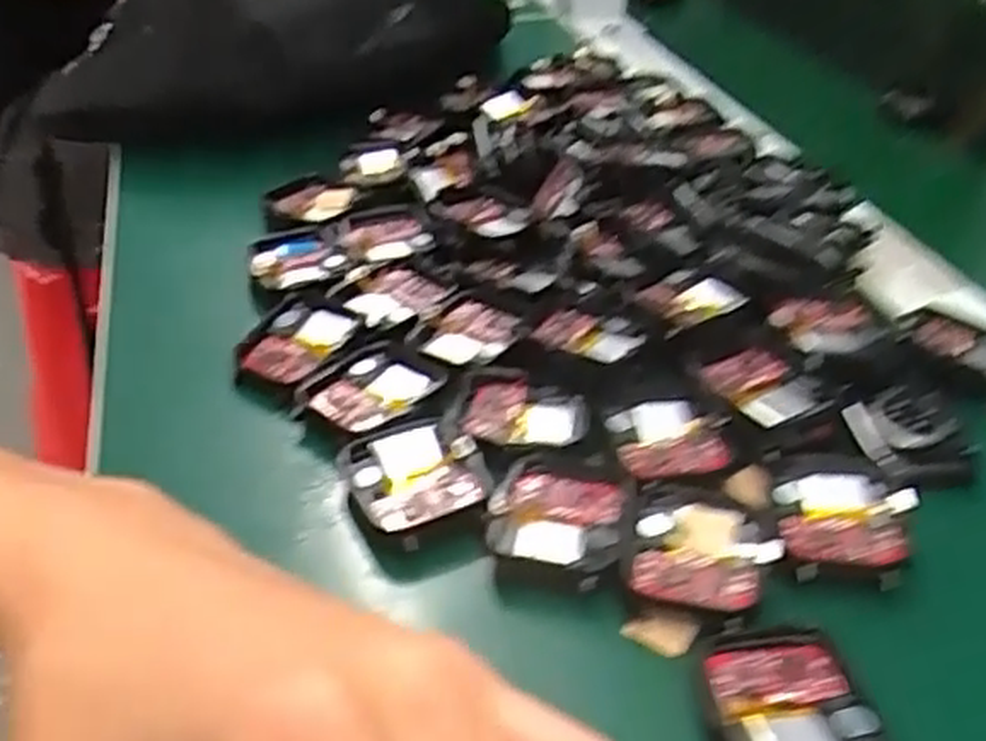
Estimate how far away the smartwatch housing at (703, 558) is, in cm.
27.0
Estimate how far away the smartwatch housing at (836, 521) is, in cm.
27.8
